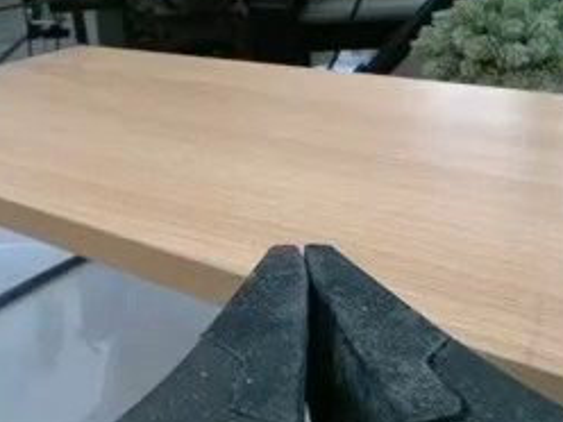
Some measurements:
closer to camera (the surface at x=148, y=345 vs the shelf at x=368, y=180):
The shelf at x=368, y=180
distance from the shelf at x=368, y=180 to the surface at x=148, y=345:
22.5 cm
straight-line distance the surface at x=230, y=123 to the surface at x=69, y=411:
17.3 cm
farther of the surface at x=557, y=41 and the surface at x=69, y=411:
The surface at x=557, y=41
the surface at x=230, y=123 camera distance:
29.9 cm
